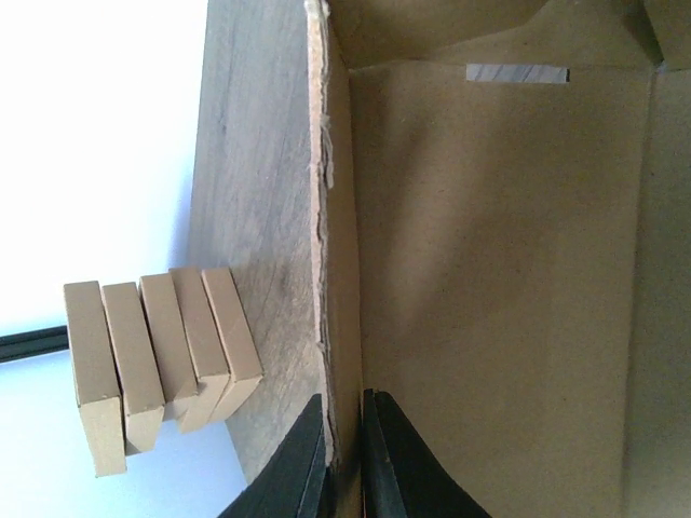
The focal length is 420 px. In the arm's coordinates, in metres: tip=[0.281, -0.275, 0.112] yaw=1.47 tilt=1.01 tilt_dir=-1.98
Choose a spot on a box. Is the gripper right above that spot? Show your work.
Box: at (476, 205)
Where the gripper would land: (555, 342)
Offset right in the picture: about -0.018 m
Offset up in the picture: about 0.044 m
Picture right, in the arm's axes = (cos(yaw), sin(yaw)) = (cos(1.47), sin(1.47)) = (0.101, 0.995)
Picture up, in the arm's axes = (-sin(yaw), cos(yaw)) = (-0.995, 0.101)
Move = offset right * picture right + offset up * picture up = -0.018 * (0.101, 0.995) + 0.044 * (-0.995, 0.101) = (-0.046, -0.013) m
Target = tip + move = (0.281, -0.275) + (-0.046, -0.013) = (0.235, -0.288) m
Length of the move = sqrt((-0.046)^2 + (-0.013)^2) = 0.048 m
Lined up (within 0.02 m)? 0.048 >= 0.02, so no
